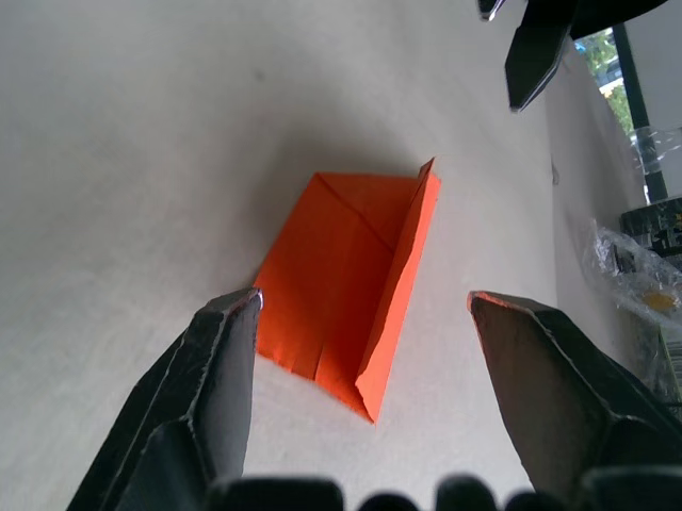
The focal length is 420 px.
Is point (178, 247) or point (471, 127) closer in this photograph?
point (178, 247)

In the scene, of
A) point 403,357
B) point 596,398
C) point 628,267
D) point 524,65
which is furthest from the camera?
point 628,267

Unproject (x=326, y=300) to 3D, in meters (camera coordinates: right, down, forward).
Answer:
(-0.006, 0.019, 0.163)

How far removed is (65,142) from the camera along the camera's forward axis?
11.2cm

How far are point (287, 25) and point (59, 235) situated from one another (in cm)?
13.8

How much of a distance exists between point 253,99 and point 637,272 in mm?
357

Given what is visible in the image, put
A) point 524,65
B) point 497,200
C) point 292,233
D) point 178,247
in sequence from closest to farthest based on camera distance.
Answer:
point 178,247 < point 292,233 < point 524,65 < point 497,200

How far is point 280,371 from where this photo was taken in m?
0.143

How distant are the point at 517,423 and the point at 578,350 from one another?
2.3 cm

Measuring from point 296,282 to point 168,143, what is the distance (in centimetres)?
6.5

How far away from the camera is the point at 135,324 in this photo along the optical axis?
11.5 cm

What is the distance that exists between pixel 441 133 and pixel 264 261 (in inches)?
6.81

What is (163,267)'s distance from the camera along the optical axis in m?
0.125

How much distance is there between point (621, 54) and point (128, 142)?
937mm

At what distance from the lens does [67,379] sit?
100mm

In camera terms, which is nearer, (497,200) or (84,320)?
(84,320)

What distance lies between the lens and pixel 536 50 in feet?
0.730

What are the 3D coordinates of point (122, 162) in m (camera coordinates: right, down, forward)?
(-0.065, -0.027, 0.122)

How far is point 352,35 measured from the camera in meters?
0.225

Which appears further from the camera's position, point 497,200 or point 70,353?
point 497,200

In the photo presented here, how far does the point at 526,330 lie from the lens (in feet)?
0.260

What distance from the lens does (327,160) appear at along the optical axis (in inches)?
7.30

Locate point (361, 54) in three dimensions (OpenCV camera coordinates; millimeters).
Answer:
(11, -108, 227)
